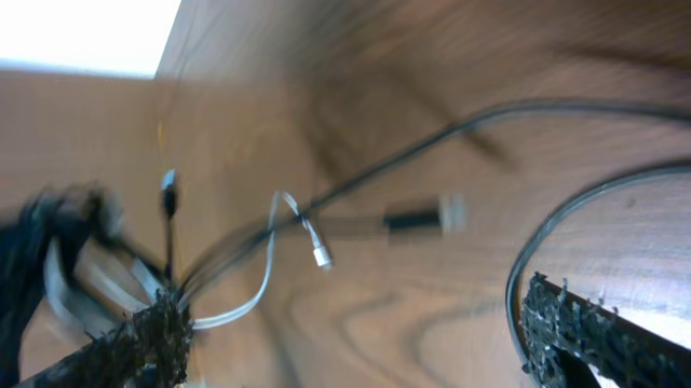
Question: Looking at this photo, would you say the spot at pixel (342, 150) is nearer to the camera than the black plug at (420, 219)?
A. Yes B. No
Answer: B

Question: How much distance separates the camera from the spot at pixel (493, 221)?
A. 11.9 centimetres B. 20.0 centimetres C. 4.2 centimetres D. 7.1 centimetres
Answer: B

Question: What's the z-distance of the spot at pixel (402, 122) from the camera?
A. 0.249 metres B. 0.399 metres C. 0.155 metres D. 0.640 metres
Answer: A

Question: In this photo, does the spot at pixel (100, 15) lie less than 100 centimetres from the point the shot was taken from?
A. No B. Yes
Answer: B

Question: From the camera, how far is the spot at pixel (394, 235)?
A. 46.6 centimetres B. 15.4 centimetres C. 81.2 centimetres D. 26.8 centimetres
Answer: D

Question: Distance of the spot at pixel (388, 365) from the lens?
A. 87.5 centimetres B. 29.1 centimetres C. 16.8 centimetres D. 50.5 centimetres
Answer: B

